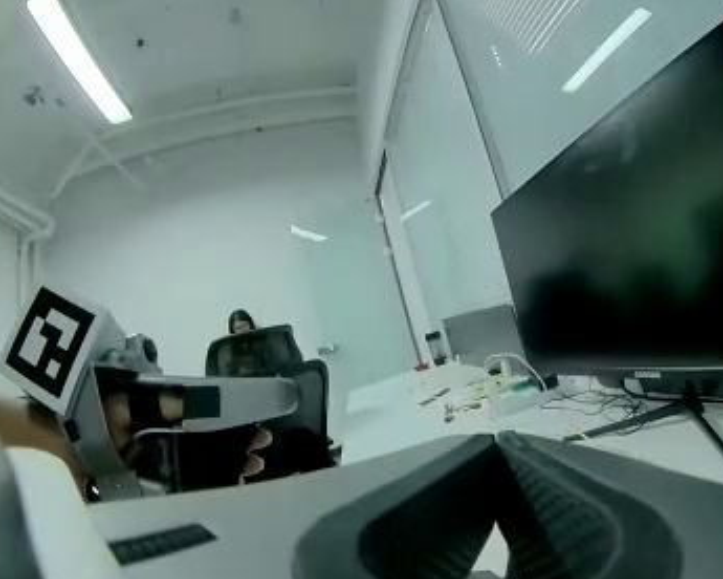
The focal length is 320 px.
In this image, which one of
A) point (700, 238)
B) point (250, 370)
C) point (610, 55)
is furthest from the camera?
point (250, 370)

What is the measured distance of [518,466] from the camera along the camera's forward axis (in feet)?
0.27

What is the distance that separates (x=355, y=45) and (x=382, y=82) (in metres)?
1.19

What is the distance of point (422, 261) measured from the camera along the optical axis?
76.41 inches

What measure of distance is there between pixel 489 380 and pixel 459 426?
0.40m

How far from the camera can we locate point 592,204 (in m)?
0.35

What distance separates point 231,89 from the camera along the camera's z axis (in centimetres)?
320.9

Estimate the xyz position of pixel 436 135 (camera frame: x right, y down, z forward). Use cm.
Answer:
(29.4, -68.0, 129.2)

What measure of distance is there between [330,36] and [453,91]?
2.39 m

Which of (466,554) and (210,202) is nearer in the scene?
(466,554)

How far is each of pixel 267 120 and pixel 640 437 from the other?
4029mm

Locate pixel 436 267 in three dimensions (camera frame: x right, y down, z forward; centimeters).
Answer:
(39.2, -11.7, 166.4)

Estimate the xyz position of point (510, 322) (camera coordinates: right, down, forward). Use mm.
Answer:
(450, 106, 902)

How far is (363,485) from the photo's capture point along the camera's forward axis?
7.5cm

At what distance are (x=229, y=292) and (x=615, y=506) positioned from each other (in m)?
3.62

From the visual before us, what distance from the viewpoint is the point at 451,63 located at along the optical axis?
1.00 meters

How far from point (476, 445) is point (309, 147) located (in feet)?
12.52

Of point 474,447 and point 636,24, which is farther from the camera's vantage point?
point 636,24

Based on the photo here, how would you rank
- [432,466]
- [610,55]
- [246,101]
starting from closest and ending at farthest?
[432,466] → [610,55] → [246,101]

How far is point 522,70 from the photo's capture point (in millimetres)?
630

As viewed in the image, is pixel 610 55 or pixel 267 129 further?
pixel 267 129

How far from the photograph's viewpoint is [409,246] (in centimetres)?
217.4

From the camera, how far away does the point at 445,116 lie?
45.78 inches
